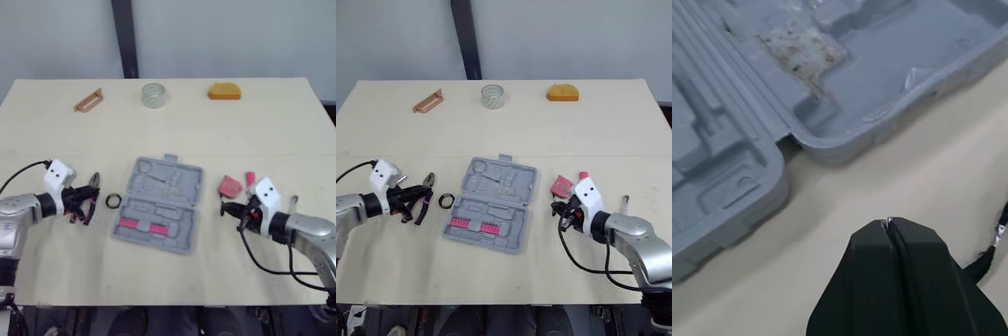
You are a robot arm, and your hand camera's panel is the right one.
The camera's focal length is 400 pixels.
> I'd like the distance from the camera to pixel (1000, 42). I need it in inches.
6.9in
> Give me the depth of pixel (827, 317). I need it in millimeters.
66mm
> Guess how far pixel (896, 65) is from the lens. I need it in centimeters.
19.9cm
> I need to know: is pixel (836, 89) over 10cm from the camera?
yes
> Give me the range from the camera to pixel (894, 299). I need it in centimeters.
6.4cm
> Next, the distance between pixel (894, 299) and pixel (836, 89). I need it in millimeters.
146mm
